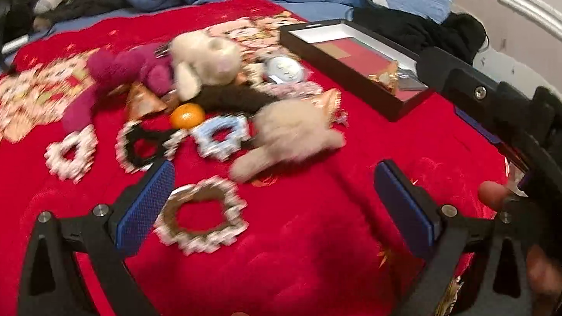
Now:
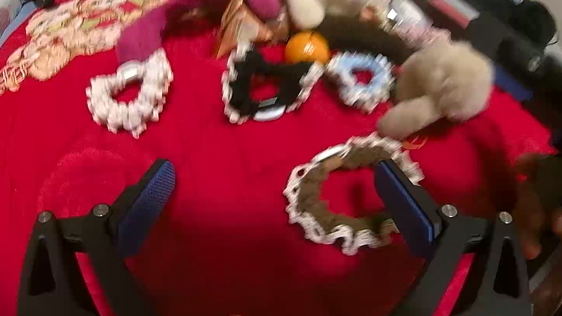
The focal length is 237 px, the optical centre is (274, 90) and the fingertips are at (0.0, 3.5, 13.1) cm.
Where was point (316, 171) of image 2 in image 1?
[172, 202]
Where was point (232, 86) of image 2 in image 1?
[127, 149]
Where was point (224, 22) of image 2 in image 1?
[128, 100]
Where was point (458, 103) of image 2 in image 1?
[285, 149]
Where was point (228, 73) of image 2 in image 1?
[122, 141]
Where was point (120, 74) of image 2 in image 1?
[65, 141]
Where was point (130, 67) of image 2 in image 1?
[71, 136]
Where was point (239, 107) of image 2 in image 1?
[132, 162]
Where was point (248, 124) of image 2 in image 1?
[137, 173]
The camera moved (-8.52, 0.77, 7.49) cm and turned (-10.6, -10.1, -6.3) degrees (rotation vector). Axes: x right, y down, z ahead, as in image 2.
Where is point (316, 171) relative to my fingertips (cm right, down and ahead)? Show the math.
In image 1: (172, 202)
Lens distortion: too large to triangulate
Depth by eye ~ 12.3 cm
Right of the camera ~ 2.3 cm
Down from the camera ~ 4.5 cm
From the fingertips = (right, down, depth) - fingertips = (2.3, 4.5, 12.3) - (0.0, 3.5, 13.1) = (2.3, 1.0, -0.8) cm
Between the fingers? maybe
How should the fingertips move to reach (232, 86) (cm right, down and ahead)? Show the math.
In image 1: (127, 149)
Lens distortion: too large to triangulate
Depth by eye ~ 13.8 cm
Right of the camera = (x - centre x) * depth / focal length = (232 - 274) * 13.8 / 237 = -2.4 cm
Down from the camera = (y - centre y) * depth / focal length = (86 - 90) * 13.8 / 237 = -0.2 cm
From the fingertips = (right, down, depth) - fingertips = (-2.4, -0.2, 13.8) - (0.0, 3.5, 13.1) = (-2.4, -3.7, 0.7) cm
Between the fingers? no
